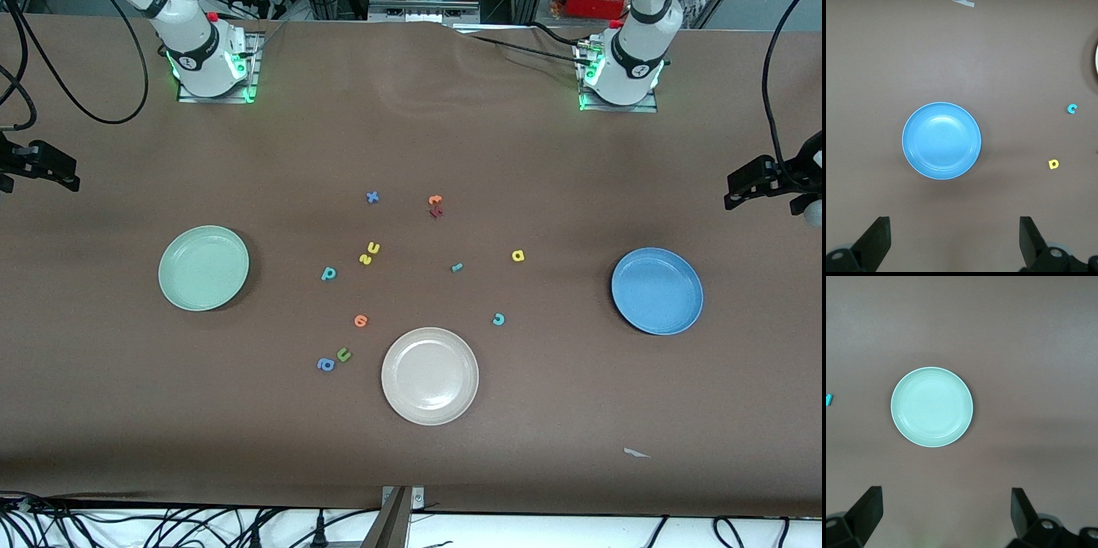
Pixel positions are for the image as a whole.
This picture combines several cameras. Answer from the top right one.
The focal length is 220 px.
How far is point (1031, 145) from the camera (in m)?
0.587
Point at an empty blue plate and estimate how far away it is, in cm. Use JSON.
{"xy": [941, 141], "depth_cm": 57.1}
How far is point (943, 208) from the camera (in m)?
0.603
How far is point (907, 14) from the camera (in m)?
0.531
